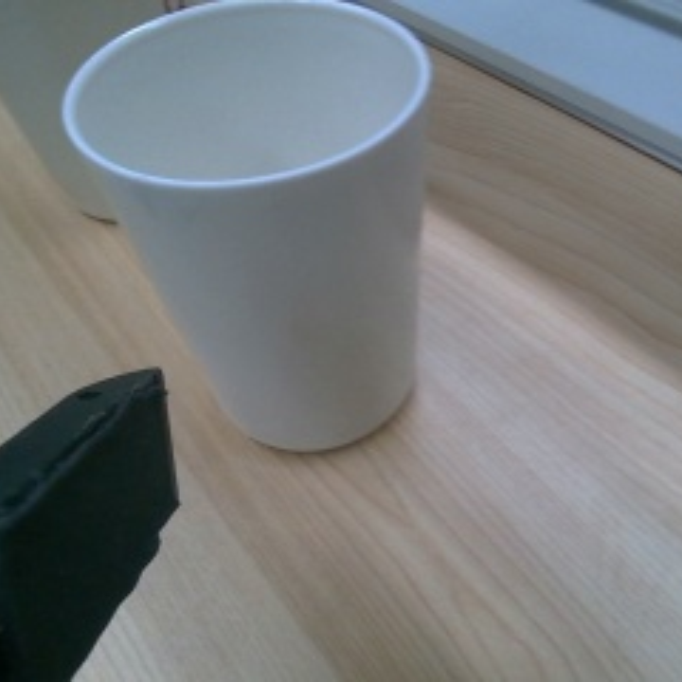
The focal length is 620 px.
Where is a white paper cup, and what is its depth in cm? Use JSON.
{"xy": [245, 106], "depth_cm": 16.4}
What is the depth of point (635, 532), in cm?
17.3
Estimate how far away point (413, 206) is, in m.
0.139
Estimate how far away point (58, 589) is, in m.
0.062
